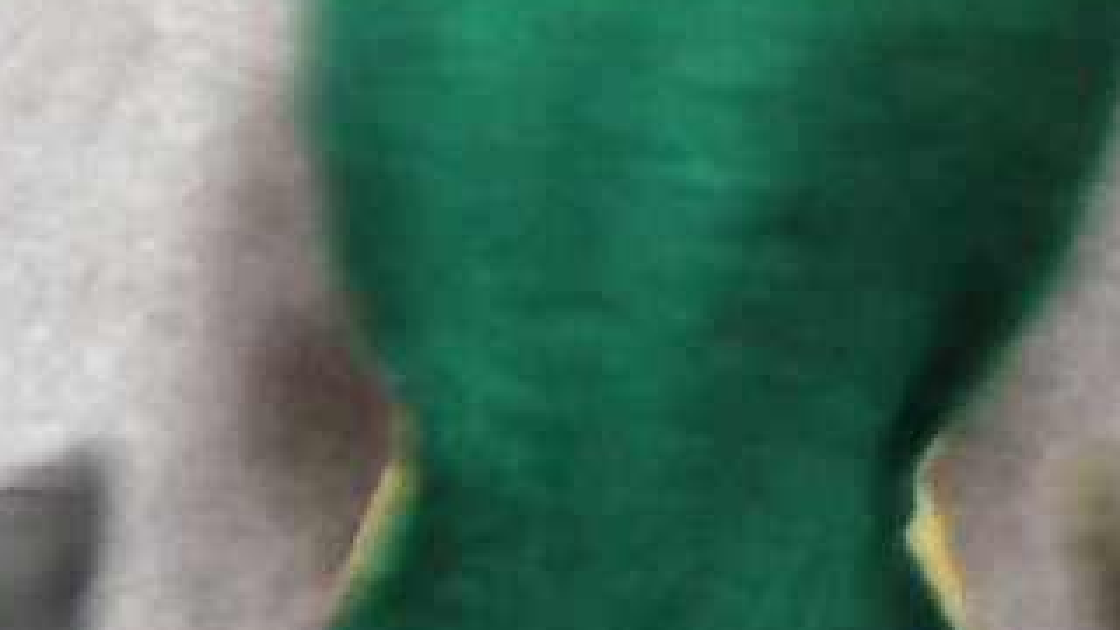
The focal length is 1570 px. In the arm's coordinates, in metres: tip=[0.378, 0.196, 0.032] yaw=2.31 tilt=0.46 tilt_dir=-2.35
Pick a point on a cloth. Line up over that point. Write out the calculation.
Cloth: at (698, 250)
Spot straight below the gripper: (600, 478)
Offset right in the image ≈ 0.008 m
Offset up in the image ≈ 0.019 m
Image right, in the arm's axes = (cos(yaw), sin(yaw)) = (cos(2.31), sin(2.31)) = (-0.674, 0.739)
Image up, in the arm's axes = (-sin(yaw), cos(yaw)) = (-0.739, -0.674)
Move = offset right × image right + offset up × image up = 0.008 × (-0.674, 0.739) + 0.019 × (-0.739, -0.674) = (-0.019, -0.007) m
Target = tip + move = (0.378, 0.196) + (-0.019, -0.007) = (0.359, 0.189) m
Distance to move = √((-0.019)² + (-0.007)²) = 0.02025 m
Lined up to begin with (within 0.02 m)? 0.02025 ≥ 0.02, so no
